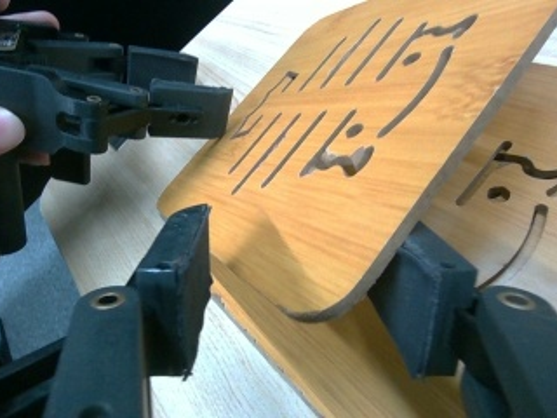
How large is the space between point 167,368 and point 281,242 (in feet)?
0.168

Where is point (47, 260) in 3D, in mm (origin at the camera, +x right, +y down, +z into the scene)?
(-779, 174, 1227)

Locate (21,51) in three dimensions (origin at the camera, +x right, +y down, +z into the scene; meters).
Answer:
(-0.115, -0.070, 0.161)

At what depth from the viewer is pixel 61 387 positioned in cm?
4.8

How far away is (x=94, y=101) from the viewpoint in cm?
13.0

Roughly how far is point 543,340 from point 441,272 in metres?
0.017

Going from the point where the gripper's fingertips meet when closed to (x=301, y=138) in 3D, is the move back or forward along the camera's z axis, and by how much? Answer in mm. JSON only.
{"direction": "forward", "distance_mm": 19}

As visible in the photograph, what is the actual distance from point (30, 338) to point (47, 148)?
1207 millimetres

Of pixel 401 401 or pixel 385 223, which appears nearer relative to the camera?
pixel 385 223

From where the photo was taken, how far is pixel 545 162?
0.121 meters

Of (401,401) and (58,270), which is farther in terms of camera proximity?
(58,270)

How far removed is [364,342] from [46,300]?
1285 millimetres

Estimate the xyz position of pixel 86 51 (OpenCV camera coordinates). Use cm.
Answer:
(-9.9, -8.1, 18.8)

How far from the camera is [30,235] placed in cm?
134.4

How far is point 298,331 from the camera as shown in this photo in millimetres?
124

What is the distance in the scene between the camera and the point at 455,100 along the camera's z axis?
0.287ft

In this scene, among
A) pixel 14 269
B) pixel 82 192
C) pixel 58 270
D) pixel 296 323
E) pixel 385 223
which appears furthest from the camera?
pixel 14 269

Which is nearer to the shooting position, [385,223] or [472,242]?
[385,223]

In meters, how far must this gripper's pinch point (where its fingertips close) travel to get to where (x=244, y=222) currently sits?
0.024

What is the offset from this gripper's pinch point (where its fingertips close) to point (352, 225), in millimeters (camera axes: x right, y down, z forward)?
(15, -3, -24)

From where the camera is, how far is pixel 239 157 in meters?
0.161

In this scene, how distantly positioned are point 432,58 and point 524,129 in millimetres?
51

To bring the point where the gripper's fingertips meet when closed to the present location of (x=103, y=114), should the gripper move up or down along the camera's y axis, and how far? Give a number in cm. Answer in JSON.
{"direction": "up", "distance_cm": 4.1}

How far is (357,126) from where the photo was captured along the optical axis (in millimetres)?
107

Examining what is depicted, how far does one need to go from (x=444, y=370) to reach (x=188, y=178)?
13.5 centimetres

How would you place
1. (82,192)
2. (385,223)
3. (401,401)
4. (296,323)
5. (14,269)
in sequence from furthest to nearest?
(14,269) → (82,192) → (296,323) → (401,401) → (385,223)

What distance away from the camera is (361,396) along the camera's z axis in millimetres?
107
